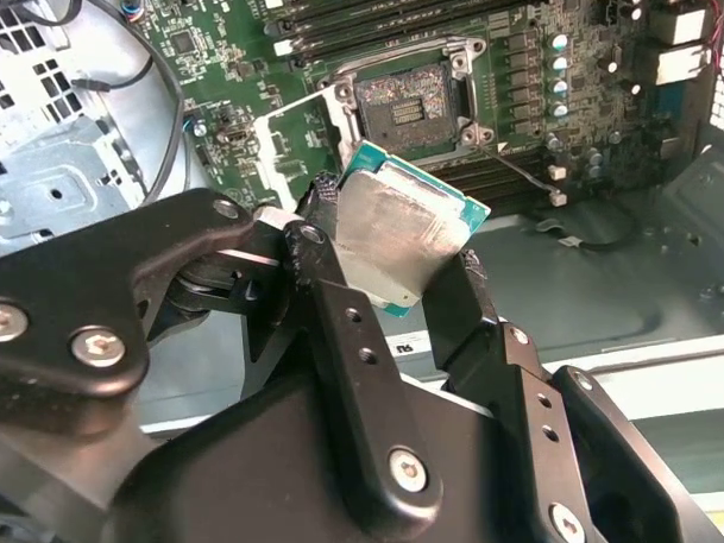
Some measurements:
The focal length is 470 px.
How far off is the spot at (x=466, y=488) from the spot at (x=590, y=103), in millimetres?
around 289 millimetres
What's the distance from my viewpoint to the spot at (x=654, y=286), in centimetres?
around 25.5 centimetres
